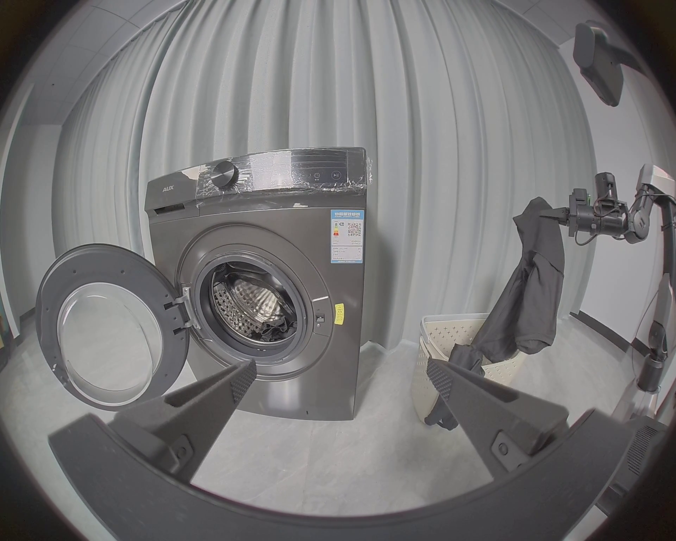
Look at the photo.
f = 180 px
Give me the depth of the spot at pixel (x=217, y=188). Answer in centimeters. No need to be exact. Roughly 33 centimeters from the viewpoint.
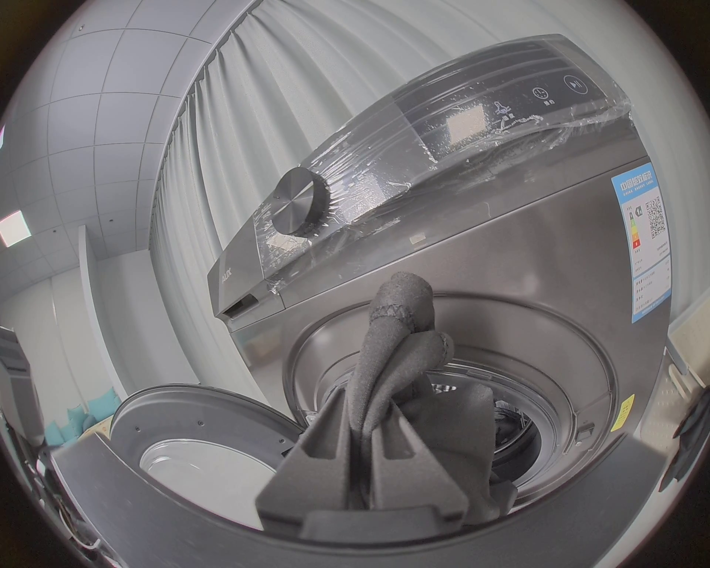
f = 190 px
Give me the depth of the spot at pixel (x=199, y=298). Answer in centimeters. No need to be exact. Roughly 141 centimeters from the viewpoint.
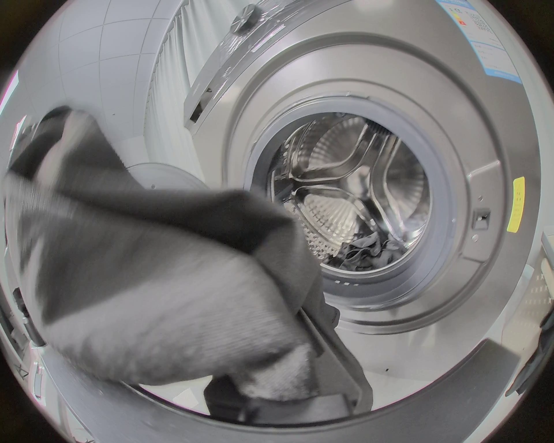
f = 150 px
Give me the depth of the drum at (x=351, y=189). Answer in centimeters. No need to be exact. Roughly 42 centimeters from the viewpoint.
